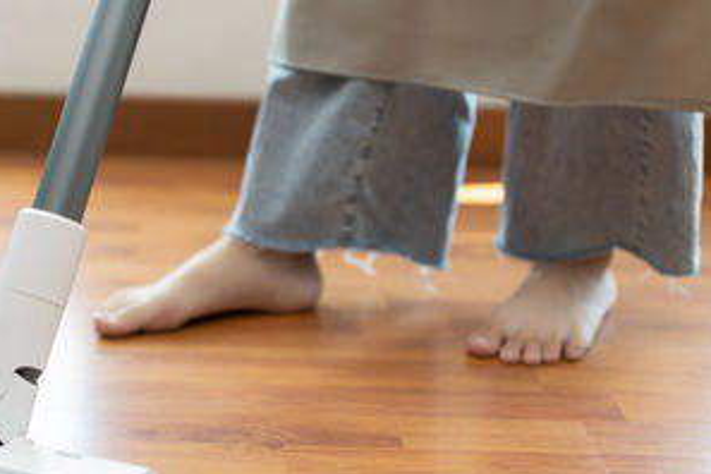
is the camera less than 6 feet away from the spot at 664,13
Yes.
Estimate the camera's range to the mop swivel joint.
About 4.2 feet.
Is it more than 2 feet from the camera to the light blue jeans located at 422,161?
Yes.
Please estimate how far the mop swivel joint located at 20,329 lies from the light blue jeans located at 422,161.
About 1.5 feet.
